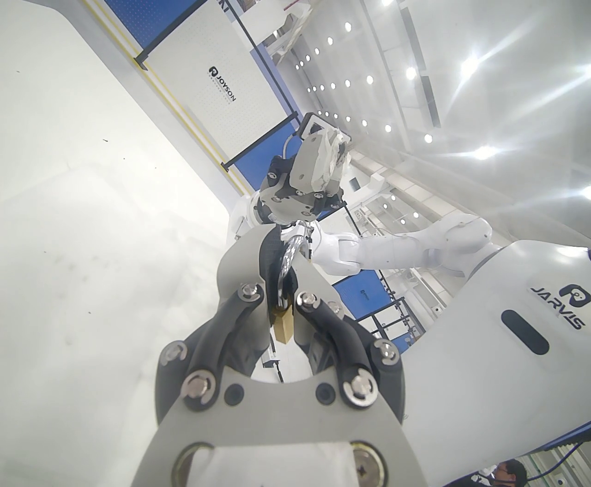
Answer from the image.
Where along the depth axis is point (164,254), counting from the camera?
Options: 0.3ft | 1.2ft | 0.6ft
1.2ft
Where along the depth axis is point (317,59), counting from the camera?
Options: 20.1ft | 11.9ft | 34.0ft
20.1ft
Where along the depth axis is point (308,97), counting from the camera?
Options: 16.1ft | 22.6ft
22.6ft
Where along the depth axis is point (241,116), counting from the camera?
Options: 5.4ft | 9.2ft
9.2ft
Where along the depth axis is point (390,405), counting from the camera?
Options: 0.7ft | 0.3ft | 0.5ft | 0.2ft
0.2ft
